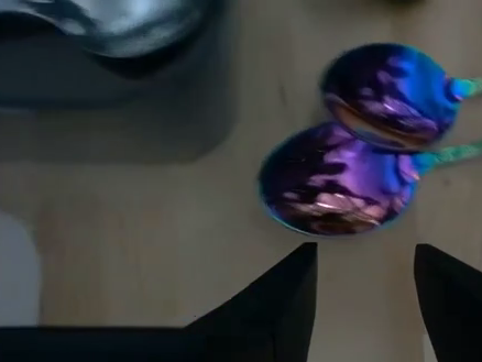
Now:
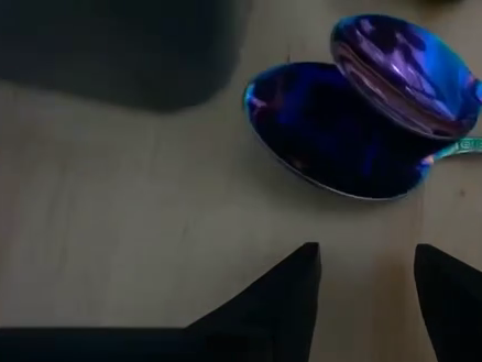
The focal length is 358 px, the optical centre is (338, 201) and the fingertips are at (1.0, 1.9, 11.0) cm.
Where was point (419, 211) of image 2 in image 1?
[413, 211]
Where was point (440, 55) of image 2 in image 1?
[419, 70]
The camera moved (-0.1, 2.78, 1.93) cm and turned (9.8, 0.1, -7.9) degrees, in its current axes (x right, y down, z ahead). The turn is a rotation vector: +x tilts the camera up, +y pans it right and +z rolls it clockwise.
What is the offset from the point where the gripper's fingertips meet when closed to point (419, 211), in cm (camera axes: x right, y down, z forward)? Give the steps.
Same point in image 1: (413, 211)
Lens distortion: small
With the camera's turn undone = (413, 211) rotated by (-9.8, -0.1, 7.9) degrees = (408, 283)
Disparity in y = 283 - 211 = 72 px
Pixels from centre = 283 - 201 = 82 px
Depth = (focal length * move down - pixels from centre * move ahead) / disparity = (358 * 2.78 - 82 * 1.93) / 72 = (995.24 - 158.26) / 72 = 836.98 / 72 = 11.6 cm
Right of the camera = (x - centre x) * depth / focal length = (419 - 338) * 11.6 / 358 = 2.6 cm
Down from the camera = (y - centre y) * depth / focal length = (211 - 201) * 11.6 / 358 = 0.3 cm
From the fingertips = (right, down, depth) - fingertips = (2.6, 0.3, 11.6) - (1.0, 1.9, 11.0) = (1.6, -1.6, 0.6) cm
Is that point where the fingertips would close? maybe
